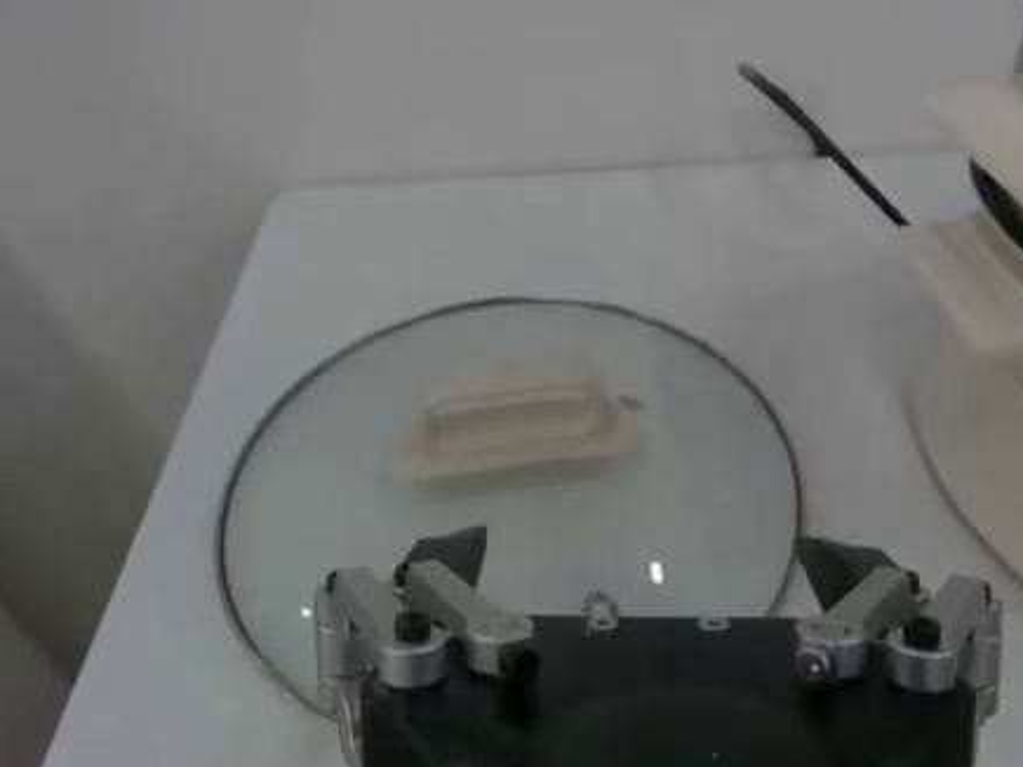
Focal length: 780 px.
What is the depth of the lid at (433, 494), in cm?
37.8
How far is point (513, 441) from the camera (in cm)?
35.2
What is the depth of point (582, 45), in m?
0.561
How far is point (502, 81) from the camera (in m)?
0.570
